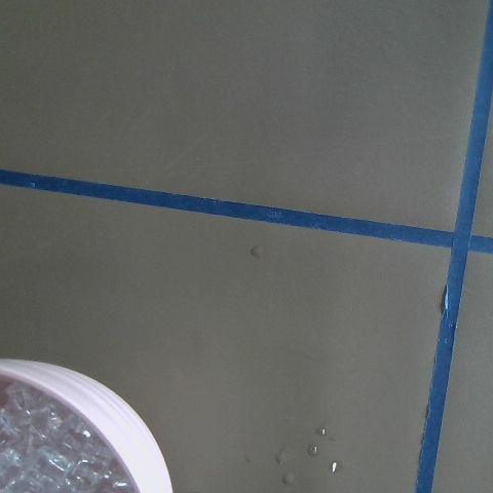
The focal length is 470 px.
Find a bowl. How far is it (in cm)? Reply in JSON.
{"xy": [129, 430], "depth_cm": 24.5}
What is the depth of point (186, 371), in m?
0.317
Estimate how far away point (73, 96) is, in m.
0.323
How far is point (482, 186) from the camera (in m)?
0.303
